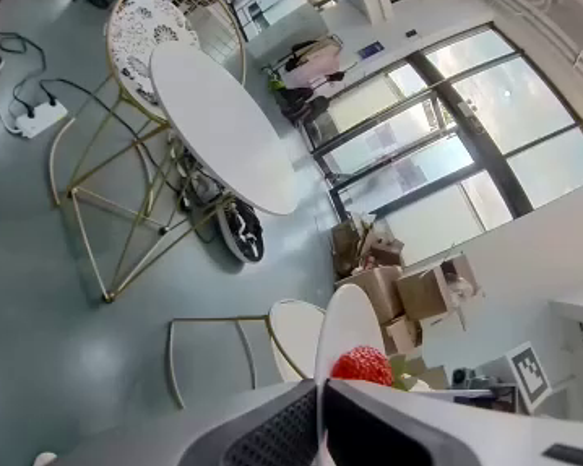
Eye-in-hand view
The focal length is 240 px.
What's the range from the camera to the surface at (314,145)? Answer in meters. approximately 4.61m
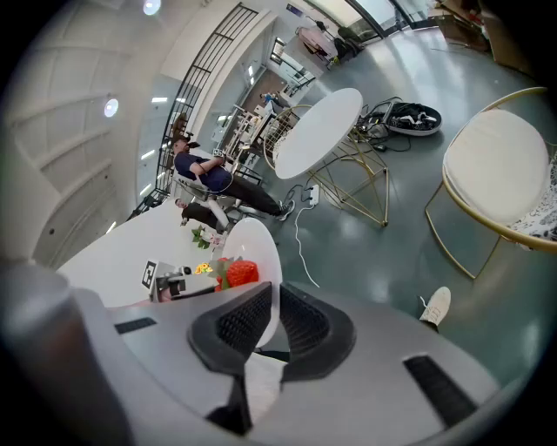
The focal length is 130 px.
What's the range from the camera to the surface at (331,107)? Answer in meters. approximately 0.41m
